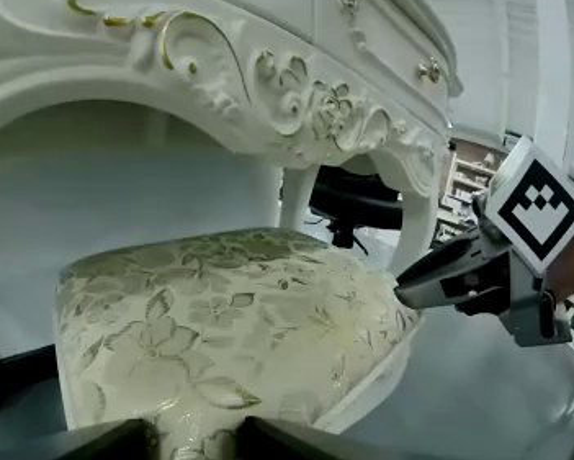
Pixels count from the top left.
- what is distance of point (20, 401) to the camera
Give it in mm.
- About 262 millimeters.
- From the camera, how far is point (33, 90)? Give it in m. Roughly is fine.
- About 0.06 meters.
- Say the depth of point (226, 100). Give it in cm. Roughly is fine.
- About 13 centimeters.
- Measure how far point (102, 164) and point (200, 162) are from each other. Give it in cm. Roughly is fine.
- About 23 centimeters.
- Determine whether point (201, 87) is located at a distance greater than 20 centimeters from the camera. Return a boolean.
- False
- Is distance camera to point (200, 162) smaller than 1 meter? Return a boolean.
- True
